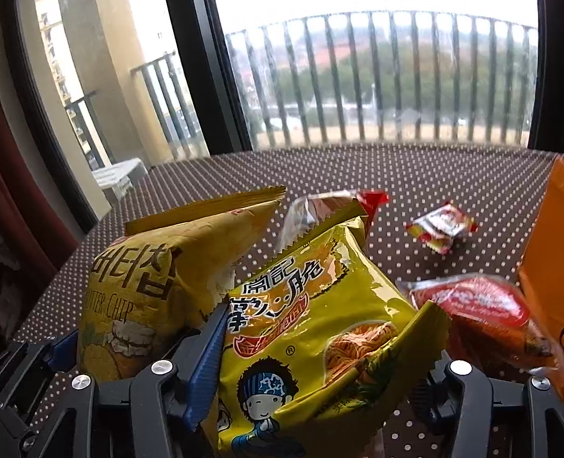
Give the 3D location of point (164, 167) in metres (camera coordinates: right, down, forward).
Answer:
(-0.252, -0.130, 0.585)

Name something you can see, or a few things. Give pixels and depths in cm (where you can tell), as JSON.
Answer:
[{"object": "brown dotted tablecloth", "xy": [406, 176], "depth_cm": 35.4}, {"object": "small red-yellow sachet", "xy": [443, 228], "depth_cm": 23.7}, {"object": "clear red-tipped wrapper", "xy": [335, 205]}, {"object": "red packet", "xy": [478, 313], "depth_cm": 13.7}, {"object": "yellow noodle snack bag", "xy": [312, 337], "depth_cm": 8.2}]

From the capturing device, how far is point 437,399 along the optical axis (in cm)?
6.3

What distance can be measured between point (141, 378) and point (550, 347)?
187 millimetres

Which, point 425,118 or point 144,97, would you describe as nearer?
point 425,118

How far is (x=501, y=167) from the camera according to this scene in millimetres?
329

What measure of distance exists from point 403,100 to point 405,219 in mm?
415

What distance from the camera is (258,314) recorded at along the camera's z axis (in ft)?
0.332

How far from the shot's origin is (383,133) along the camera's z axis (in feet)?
2.096

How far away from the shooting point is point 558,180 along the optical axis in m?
0.127

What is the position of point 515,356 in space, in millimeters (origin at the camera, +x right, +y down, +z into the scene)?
(123, 67, 109)

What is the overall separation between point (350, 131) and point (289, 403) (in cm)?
66.8

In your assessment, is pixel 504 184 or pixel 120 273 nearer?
pixel 120 273

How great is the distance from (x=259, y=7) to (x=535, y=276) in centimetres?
65.4

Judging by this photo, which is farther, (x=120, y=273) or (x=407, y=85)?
(x=407, y=85)

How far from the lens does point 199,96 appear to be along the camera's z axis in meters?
0.575

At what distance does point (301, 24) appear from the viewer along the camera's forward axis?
51.1cm

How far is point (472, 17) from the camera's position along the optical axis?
389 millimetres
